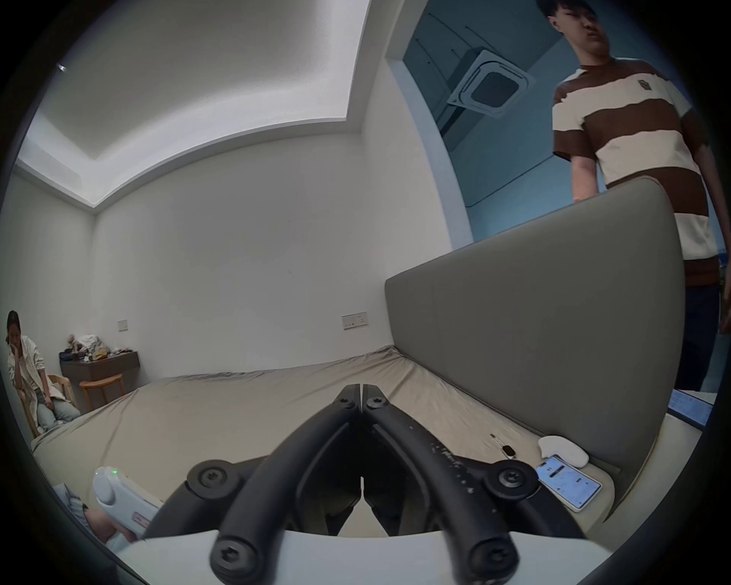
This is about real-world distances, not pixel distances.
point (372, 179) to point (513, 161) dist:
192.7 in
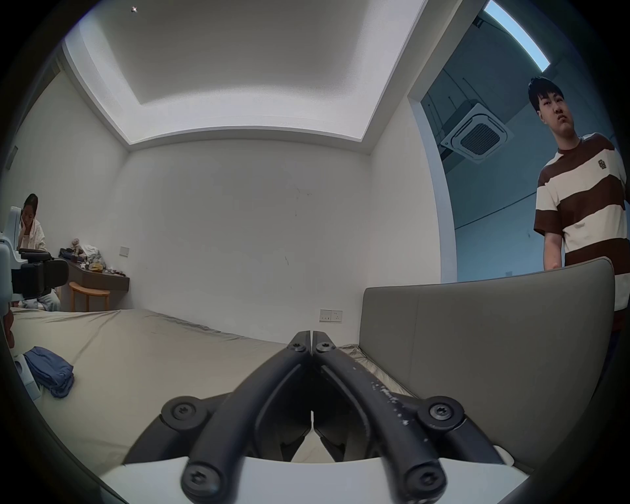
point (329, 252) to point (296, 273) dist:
12.4 in
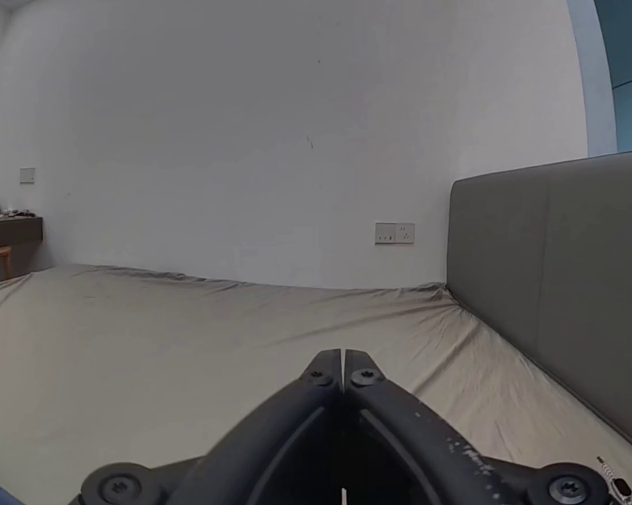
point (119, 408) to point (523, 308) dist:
37.2 in
